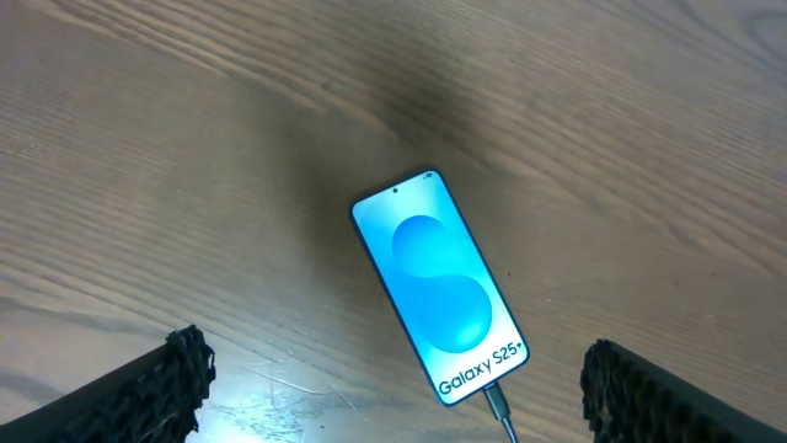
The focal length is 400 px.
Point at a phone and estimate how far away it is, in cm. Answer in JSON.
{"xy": [451, 309], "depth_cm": 28.3}
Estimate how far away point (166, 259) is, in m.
0.27
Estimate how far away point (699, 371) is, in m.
0.32
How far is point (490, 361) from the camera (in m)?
0.28
